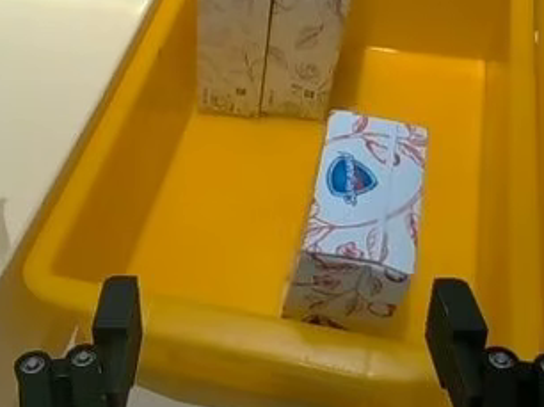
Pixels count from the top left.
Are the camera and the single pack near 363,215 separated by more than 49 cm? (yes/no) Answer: No.
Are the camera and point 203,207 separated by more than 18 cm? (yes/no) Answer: Yes.
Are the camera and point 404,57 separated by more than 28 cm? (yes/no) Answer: Yes.
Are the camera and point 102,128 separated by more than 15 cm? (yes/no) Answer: Yes.
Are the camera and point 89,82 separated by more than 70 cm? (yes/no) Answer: No.
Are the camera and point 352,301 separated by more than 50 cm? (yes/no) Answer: No.
